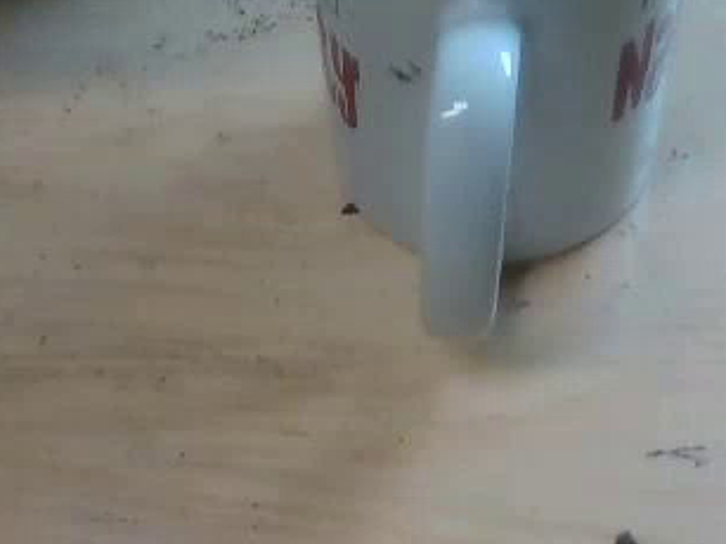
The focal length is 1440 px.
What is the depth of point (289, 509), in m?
0.315
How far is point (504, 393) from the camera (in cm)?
32.7
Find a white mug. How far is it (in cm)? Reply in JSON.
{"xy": [502, 1], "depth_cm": 27.9}
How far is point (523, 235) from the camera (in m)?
0.339
